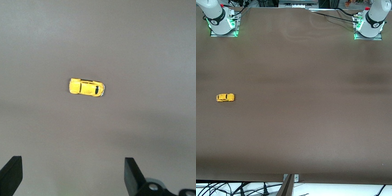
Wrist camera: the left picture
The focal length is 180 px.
- I'm wondering how far the spot at [107, 134] is from the car at [86, 87]. Answer in millimetres. Digits only.
= 182
- Camera distance of the spot at [144, 152]? Answer in millimetres. Digits only.
= 601
- depth of the car at [86, 87]
Answer in millimetres. Digits only.
= 520
- What is the distance between the spot at [156, 43] and the spot at [43, 6], measured point to point? Answer in millimetres. Digits only.
= 354
